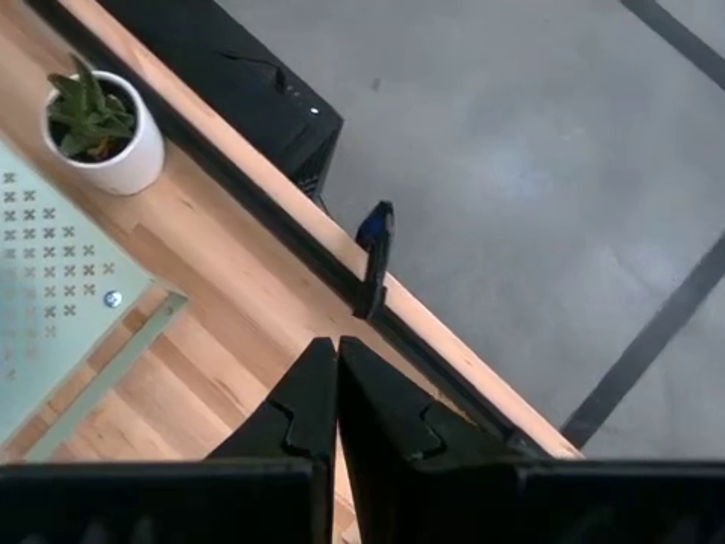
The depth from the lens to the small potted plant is 0.354 meters.
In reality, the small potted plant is 0.072 meters wide.
